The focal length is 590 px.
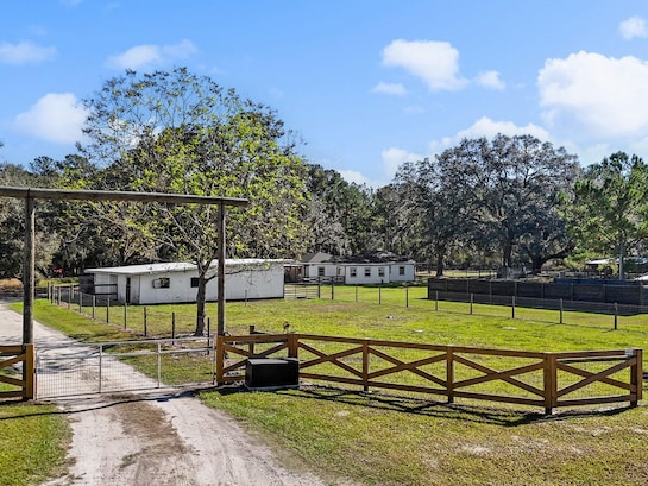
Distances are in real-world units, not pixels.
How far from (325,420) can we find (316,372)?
5065mm

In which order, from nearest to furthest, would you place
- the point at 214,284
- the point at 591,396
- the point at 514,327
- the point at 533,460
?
the point at 533,460
the point at 591,396
the point at 514,327
the point at 214,284

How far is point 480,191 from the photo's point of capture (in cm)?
6450

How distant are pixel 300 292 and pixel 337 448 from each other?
38.2m

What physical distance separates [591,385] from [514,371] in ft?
12.3

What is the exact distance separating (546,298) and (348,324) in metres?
14.8

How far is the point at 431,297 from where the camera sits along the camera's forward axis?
41.1m

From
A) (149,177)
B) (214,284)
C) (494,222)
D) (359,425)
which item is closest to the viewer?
(359,425)

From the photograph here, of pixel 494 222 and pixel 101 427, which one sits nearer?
pixel 101 427

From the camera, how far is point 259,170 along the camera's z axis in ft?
70.0

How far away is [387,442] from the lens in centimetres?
902

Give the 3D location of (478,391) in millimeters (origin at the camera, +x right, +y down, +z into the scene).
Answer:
(3507, 3372, 13243)

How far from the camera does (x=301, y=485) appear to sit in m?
7.40

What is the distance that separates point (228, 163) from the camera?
20.9m

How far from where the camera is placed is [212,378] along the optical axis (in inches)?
539

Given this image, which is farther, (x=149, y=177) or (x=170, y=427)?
(x=149, y=177)

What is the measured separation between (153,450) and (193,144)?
13.8 meters

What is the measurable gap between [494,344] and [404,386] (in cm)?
911

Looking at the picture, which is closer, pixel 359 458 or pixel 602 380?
pixel 359 458

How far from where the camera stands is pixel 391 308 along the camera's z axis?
34.4m

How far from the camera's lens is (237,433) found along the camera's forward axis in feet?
31.6

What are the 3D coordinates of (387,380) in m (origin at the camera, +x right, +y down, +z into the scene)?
(1.54, 3.38, 14.35)

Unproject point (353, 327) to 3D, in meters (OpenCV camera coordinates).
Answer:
(1.30, 3.70, 25.72)
